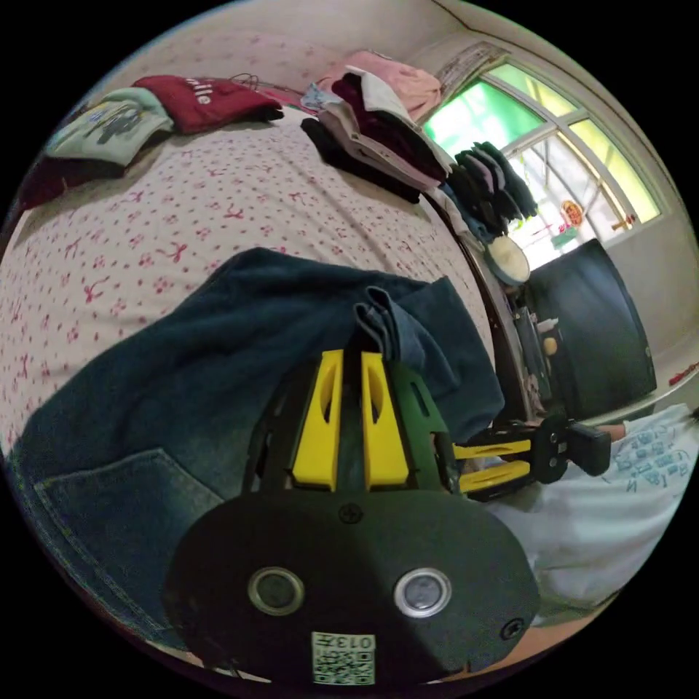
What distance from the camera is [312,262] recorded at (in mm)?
231

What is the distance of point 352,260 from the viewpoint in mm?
319

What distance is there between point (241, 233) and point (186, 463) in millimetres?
264

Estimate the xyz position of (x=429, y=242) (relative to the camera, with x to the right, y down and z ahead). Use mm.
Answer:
(246, -360, 568)

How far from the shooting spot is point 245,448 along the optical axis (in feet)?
0.500

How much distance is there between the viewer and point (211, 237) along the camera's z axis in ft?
0.628

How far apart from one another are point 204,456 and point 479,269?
1.097 m

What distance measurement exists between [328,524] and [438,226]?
0.975 metres

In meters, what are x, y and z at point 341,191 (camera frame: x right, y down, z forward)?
(-0.023, -0.371, 0.378)

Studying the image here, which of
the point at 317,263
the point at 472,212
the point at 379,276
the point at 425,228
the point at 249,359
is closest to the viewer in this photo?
the point at 249,359

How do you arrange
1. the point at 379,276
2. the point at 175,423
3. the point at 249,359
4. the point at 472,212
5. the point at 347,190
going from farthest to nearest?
the point at 472,212
the point at 347,190
the point at 379,276
the point at 249,359
the point at 175,423

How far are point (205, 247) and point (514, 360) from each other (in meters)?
1.079

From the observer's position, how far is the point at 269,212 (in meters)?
0.250

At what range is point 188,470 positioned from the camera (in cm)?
11.7

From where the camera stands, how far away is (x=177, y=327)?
131mm

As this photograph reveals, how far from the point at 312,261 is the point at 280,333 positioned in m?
0.103

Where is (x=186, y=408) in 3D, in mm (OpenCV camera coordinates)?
(-134, 43, 130)

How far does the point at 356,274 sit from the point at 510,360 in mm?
864

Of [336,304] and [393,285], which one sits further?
[393,285]

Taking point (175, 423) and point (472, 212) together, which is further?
point (472, 212)

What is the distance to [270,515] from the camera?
4.4 centimetres

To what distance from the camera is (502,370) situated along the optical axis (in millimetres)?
767

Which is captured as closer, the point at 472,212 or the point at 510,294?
the point at 472,212
